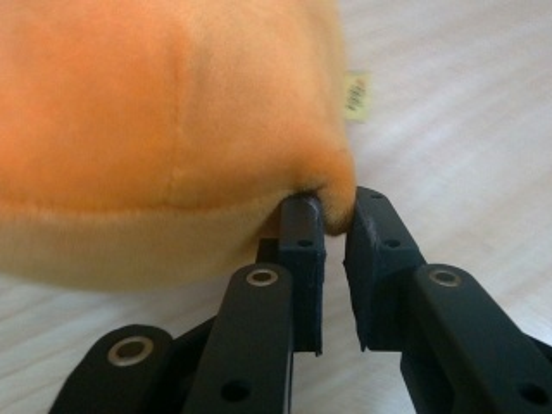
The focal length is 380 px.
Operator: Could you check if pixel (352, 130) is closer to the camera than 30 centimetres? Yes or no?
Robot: Yes
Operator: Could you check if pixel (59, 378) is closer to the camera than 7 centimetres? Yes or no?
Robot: No
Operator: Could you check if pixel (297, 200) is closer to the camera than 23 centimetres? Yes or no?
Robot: Yes
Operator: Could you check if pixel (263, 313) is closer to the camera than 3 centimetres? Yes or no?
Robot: No
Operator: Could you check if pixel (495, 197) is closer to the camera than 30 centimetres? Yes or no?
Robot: Yes
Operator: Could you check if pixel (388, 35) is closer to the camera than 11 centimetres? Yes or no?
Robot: No
